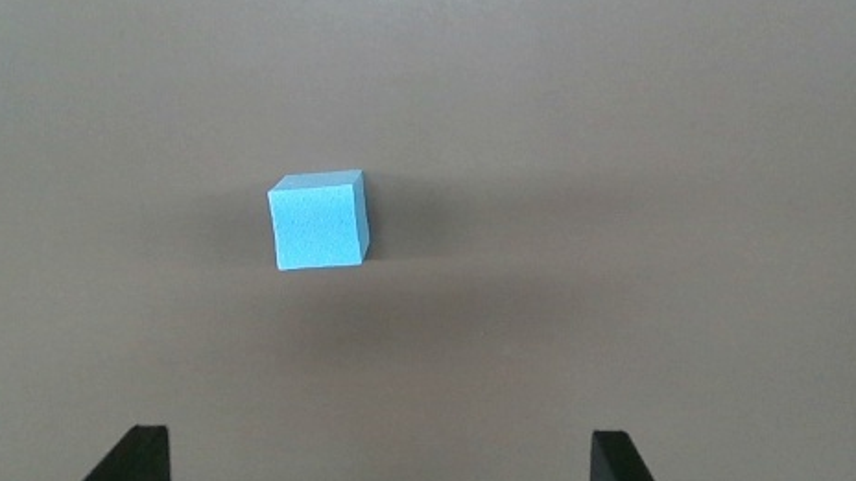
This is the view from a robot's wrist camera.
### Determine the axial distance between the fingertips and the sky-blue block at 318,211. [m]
0.343 m

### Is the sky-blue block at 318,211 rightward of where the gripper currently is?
No

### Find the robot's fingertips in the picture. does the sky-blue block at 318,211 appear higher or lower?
Higher

